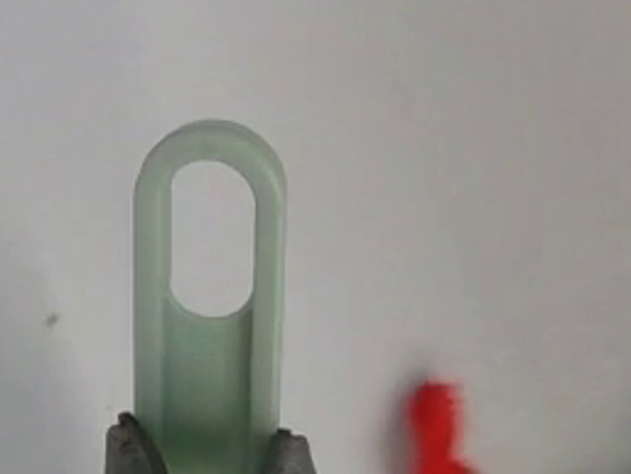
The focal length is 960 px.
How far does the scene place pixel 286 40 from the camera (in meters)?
0.337

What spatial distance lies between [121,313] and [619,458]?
0.190 m

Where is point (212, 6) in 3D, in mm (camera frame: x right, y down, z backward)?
(-36, -78, -333)

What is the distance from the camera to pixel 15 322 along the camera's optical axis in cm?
32.8

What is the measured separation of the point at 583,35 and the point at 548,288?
89 mm

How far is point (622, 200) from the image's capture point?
35.3cm

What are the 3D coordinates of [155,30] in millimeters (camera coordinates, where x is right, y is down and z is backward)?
(-55, -70, -331)

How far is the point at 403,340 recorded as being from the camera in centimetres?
34.5

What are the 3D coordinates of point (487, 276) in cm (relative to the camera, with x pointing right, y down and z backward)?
(6.1, 1.5, -34.8)

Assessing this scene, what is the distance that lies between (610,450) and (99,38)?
0.770 ft

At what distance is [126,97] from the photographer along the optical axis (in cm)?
33.1

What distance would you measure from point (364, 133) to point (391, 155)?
0.012 m

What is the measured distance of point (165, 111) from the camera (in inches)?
13.09

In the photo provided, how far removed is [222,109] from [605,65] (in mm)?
135

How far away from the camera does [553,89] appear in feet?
1.144

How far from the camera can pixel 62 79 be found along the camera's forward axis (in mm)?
328

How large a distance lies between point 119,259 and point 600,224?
171 millimetres

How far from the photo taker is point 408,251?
13.55 inches
